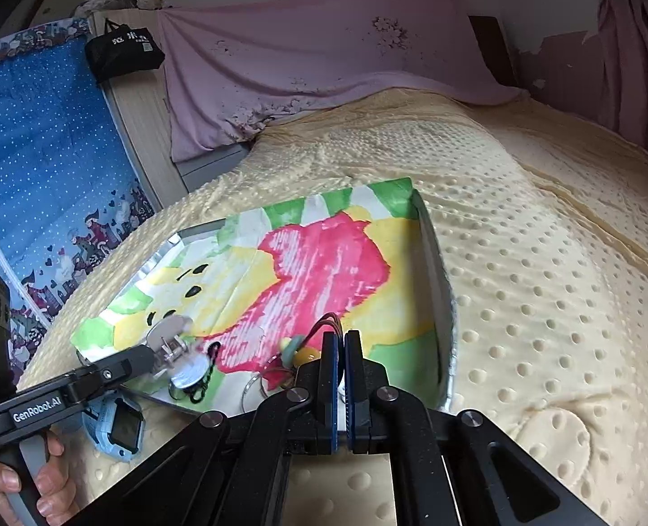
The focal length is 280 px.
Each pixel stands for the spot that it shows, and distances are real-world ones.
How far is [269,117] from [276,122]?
0.05 m

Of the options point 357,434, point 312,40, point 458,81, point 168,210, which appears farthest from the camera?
point 312,40

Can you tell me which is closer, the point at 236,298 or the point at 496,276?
the point at 496,276

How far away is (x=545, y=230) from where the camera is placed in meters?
0.20

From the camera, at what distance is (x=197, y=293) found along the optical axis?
28.0cm

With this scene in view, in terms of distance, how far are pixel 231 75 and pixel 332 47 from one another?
21.81 inches

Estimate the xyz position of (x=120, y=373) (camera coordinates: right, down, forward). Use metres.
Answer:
(-0.125, 0.066, 0.125)

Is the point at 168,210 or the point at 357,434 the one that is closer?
the point at 357,434

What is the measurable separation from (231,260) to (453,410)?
0.922ft

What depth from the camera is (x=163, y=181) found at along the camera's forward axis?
123.0cm

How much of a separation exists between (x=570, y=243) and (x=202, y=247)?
0.44 metres

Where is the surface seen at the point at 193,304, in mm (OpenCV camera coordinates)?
(-138, 43, 266)

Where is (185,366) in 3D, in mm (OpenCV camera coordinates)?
(-94, 69, 161)

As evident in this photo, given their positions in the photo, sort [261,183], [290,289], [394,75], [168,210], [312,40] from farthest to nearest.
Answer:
[312,40]
[394,75]
[168,210]
[261,183]
[290,289]

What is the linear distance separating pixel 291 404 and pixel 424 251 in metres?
0.19

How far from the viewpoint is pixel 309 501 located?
0.10 metres

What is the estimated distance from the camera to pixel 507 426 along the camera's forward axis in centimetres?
9.9

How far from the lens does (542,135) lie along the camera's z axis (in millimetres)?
557

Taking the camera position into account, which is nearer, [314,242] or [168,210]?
[314,242]

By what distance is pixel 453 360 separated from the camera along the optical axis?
0.11m

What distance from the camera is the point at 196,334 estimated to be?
0.742ft

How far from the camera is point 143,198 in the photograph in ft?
3.55

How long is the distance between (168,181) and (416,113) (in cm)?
123.4
